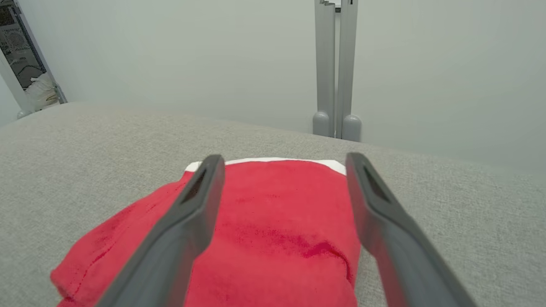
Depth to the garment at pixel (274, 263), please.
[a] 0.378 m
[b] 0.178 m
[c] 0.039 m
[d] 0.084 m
b

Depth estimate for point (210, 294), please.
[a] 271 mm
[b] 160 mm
b

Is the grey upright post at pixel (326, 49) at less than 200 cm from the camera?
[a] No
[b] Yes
b

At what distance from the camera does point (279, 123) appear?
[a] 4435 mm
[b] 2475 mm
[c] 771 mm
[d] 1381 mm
c

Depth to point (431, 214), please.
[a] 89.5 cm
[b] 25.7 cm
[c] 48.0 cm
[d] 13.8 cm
b

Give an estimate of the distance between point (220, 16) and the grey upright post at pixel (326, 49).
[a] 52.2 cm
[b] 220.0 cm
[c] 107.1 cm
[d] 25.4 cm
d

